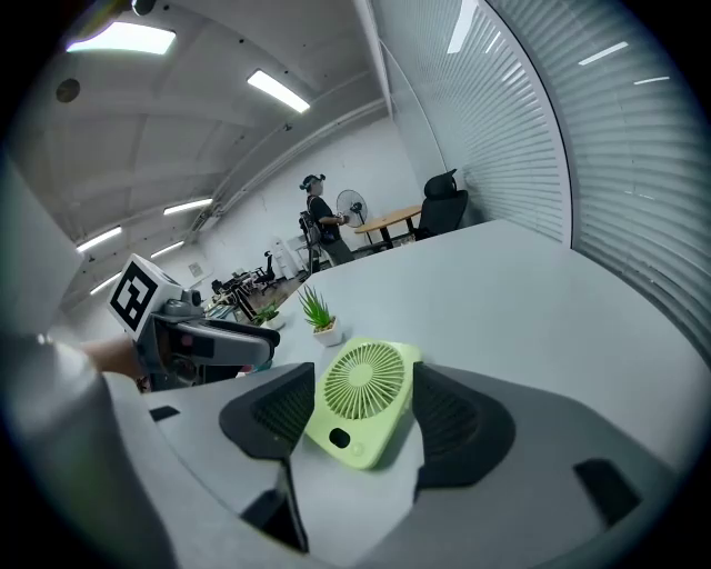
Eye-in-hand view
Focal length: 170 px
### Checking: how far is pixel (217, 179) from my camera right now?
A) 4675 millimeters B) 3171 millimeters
B) 3171 millimeters

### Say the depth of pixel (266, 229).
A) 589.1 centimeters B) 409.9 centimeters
B) 409.9 centimeters

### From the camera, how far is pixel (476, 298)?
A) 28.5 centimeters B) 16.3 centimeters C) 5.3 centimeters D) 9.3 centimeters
A) 28.5 centimeters

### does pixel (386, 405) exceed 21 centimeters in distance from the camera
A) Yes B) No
B) No

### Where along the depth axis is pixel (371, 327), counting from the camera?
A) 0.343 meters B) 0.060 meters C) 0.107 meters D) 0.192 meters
A) 0.343 meters

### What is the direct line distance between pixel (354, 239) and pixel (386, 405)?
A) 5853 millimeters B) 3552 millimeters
B) 3552 millimeters

